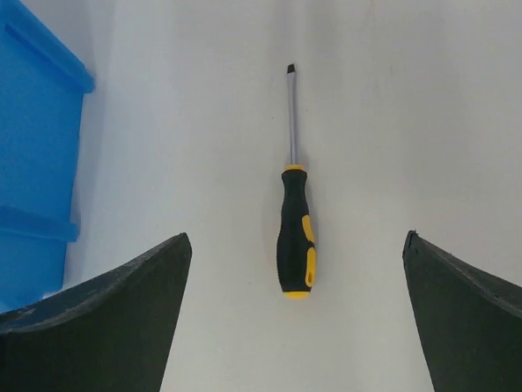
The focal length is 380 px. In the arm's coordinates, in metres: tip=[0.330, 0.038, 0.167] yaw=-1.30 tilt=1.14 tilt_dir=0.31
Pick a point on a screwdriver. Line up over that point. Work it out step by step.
Screwdriver: pixel (295, 246)
Spot straight below the gripper: (310, 266)
Gap right in the image ≈ -0.010 m
Gap up in the image ≈ 0.015 m
Image right, in the arm's axes = (cos(yaw), sin(yaw)) = (cos(-1.30), sin(-1.30)) = (0.267, -0.964)
Image up, in the arm's axes = (-sin(yaw), cos(yaw)) = (0.964, 0.267)
Move = gap right × image right + gap up × image up = -0.010 × (0.267, -0.964) + 0.015 × (0.964, 0.267) = (0.012, 0.014) m
Goal = tip + move = (0.330, 0.038) + (0.012, 0.014) = (0.342, 0.052) m
Distance to move = √(0.012² + 0.014²) = 0.018 m
Lined up to begin with (within 0.02 m)? 0.018 < 0.02, so yes
